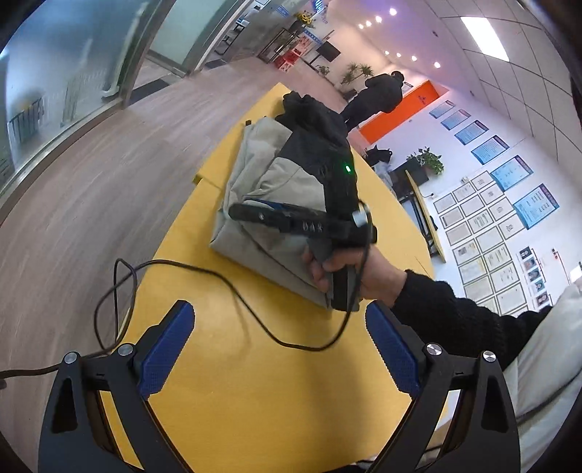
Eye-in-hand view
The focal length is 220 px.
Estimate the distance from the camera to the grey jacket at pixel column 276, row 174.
398 millimetres
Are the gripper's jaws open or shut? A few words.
They are open.
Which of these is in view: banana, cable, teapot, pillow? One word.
Cable
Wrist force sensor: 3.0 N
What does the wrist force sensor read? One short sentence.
The wrist force sensor reads 3.0 N.
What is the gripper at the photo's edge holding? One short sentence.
The gripper isn't holding anything.
